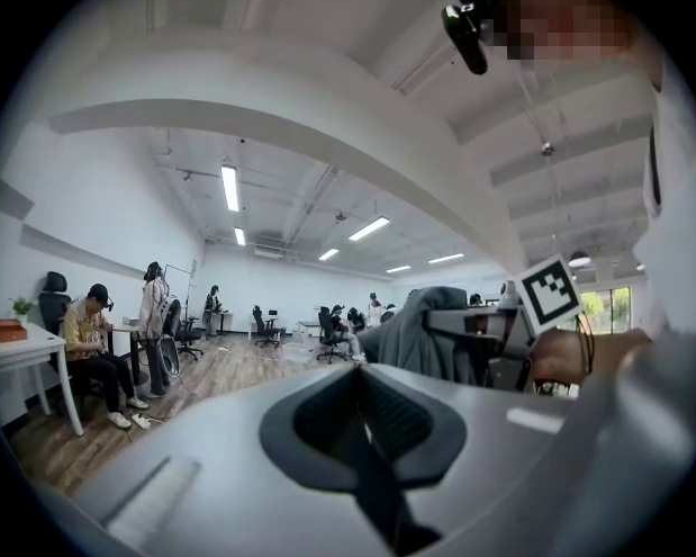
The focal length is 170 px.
The z-distance from the camera to the garment @ (419, 330) is 0.22 m.
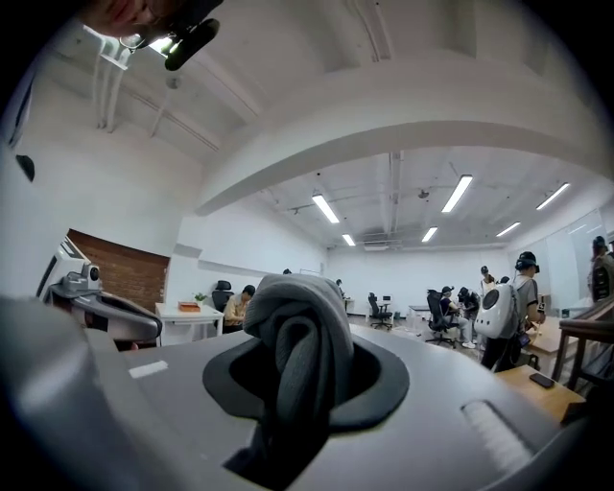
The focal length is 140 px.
The z-distance from the camera to the spot at (313, 265) is 6.03 m.
